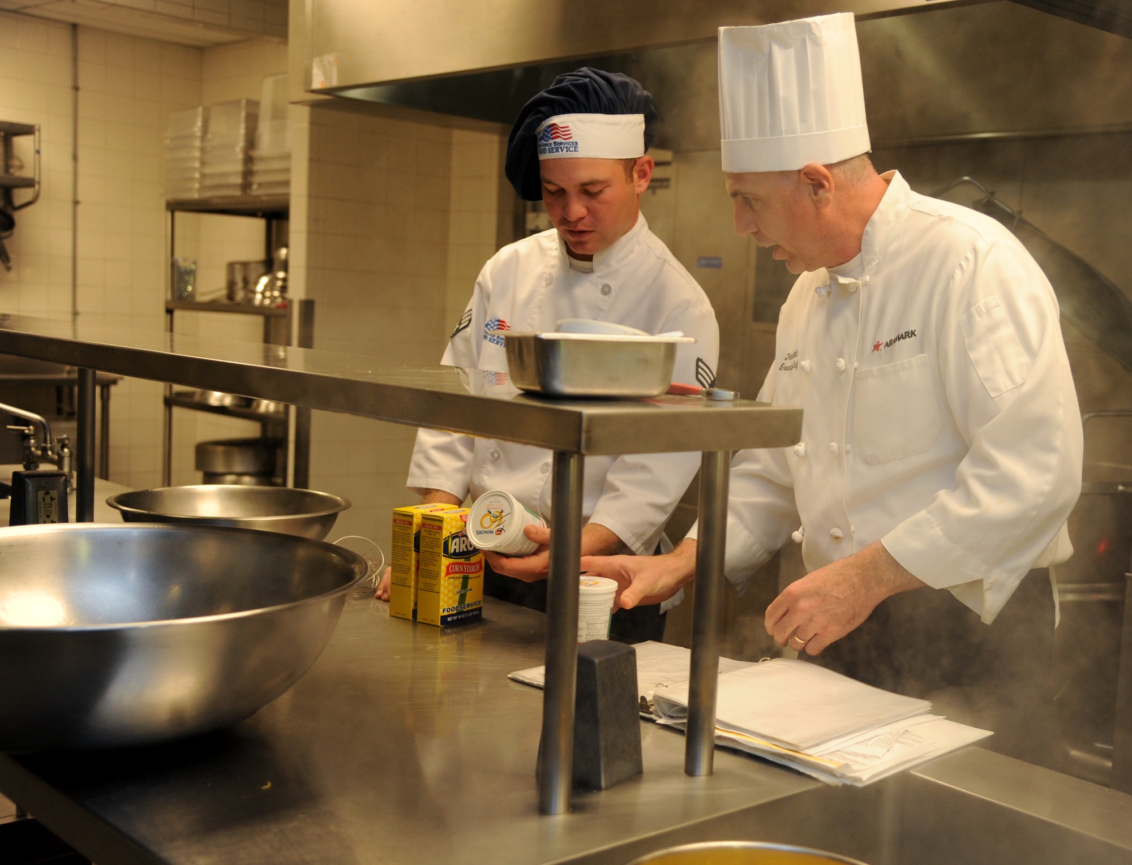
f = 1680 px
Check the length of the large stainless steel mixing bowl at pixel (233, 508). Measure in m. A rough figure will do.
~0.4m

I need the length of the navy and white chef hat. Measure in m. A rough figure will do.
~0.3m

How distant is the large stainless steel mixing bowl at pixel (233, 508) from the yellow argo corn starch box at pixel (406, 557)? Measure in m. A rough figure will do.
~0.4m

